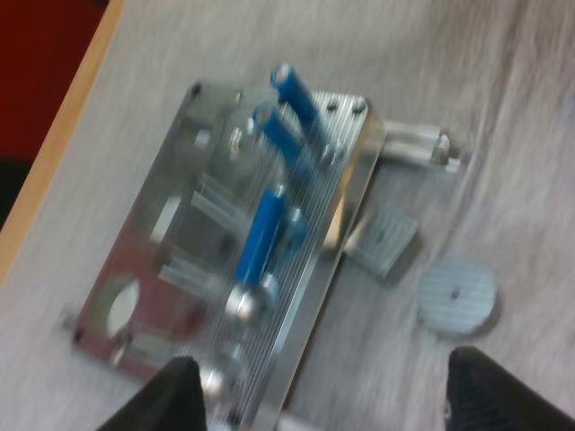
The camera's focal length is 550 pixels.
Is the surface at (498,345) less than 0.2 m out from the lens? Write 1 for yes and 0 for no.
0

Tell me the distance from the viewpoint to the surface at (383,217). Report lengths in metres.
0.393 m

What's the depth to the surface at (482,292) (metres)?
0.345 m

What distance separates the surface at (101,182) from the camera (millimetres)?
586 mm

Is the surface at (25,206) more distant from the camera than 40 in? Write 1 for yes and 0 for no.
0

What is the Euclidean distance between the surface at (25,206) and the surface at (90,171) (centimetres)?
9.7 cm

